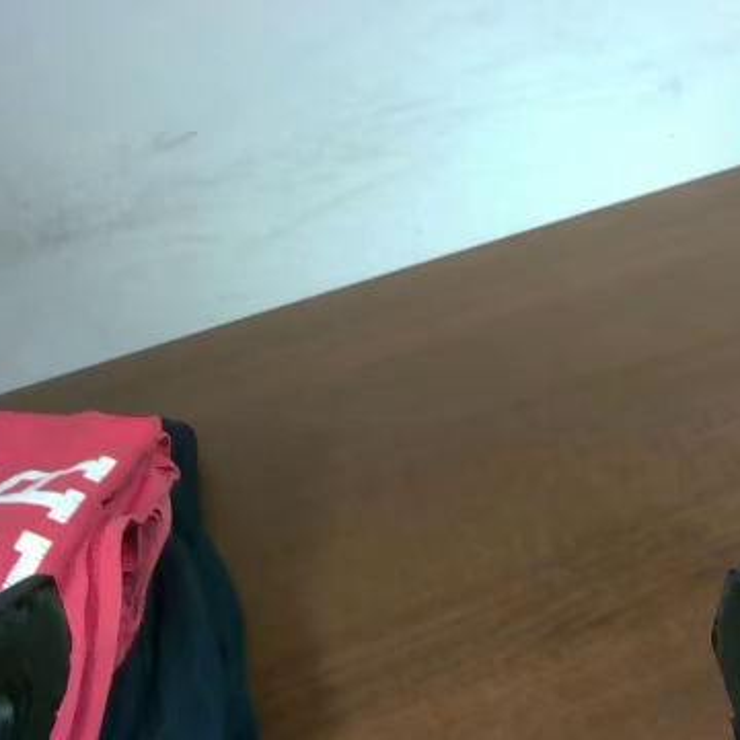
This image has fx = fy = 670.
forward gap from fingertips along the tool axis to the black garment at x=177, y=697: 98 millimetres
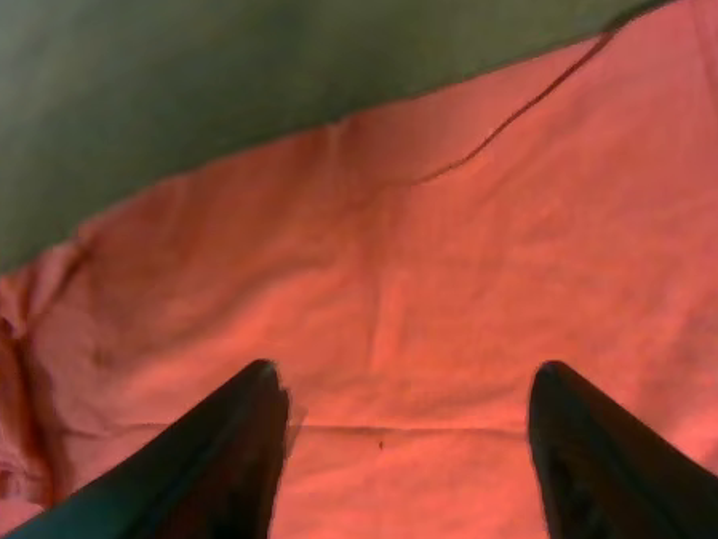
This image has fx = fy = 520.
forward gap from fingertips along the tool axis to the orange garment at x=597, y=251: 109 millimetres
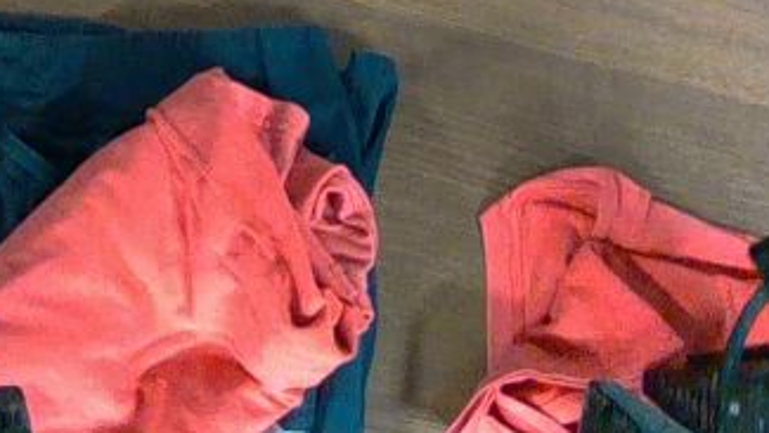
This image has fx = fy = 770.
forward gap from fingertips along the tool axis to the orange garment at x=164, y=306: 246 millimetres
